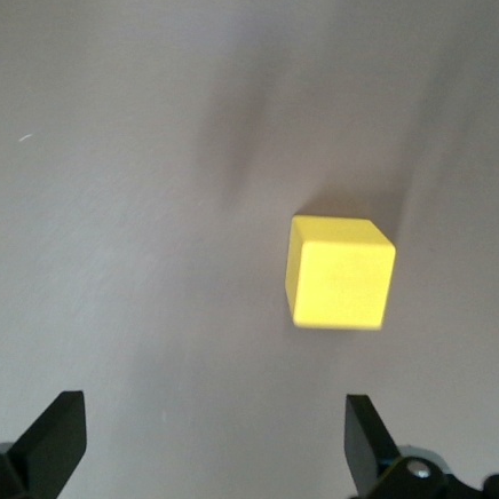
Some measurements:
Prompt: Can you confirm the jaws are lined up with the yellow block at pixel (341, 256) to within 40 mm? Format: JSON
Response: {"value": false}

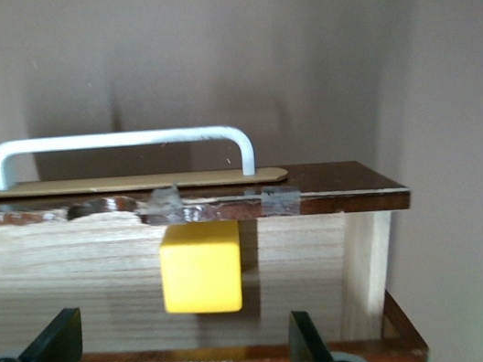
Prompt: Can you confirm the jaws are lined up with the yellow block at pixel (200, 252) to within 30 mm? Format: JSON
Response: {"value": true}

